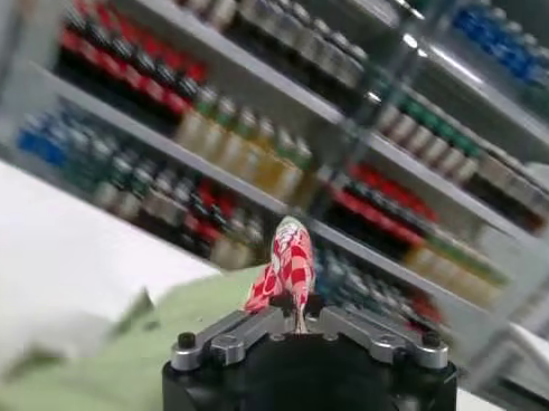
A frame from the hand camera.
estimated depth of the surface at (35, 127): 1.16 metres
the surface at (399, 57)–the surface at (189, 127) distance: 0.68 metres
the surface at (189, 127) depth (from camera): 1.20 metres
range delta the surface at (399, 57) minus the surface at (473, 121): -0.45 metres
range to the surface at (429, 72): 1.37 metres
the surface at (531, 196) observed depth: 1.39 metres
